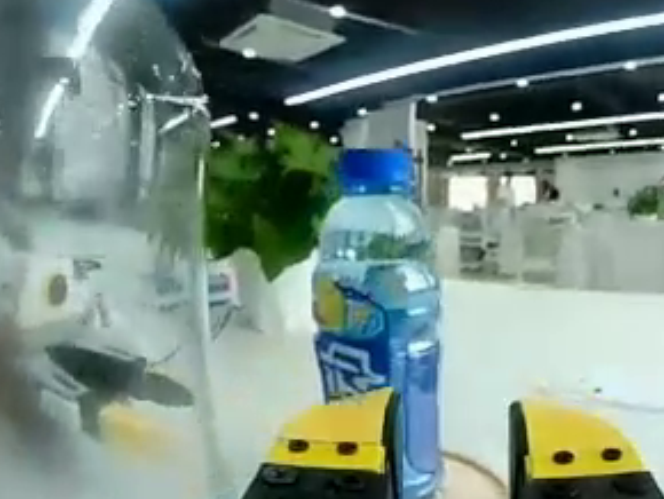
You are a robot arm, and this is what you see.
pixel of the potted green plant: (262, 207)
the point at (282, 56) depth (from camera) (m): 4.40
